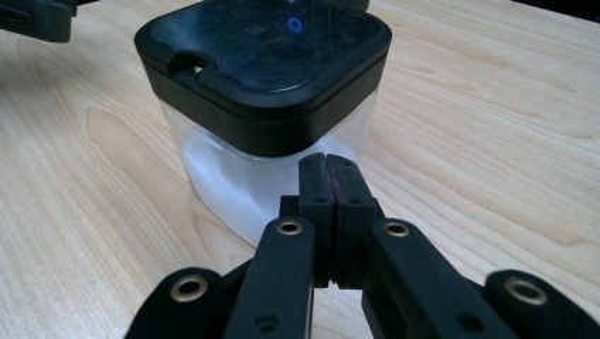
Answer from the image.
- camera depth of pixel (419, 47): 29.0 cm
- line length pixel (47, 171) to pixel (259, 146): 15.1 cm
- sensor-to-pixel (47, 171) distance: 17.3 cm
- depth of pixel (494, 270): 14.1 cm
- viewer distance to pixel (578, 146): 20.1 cm
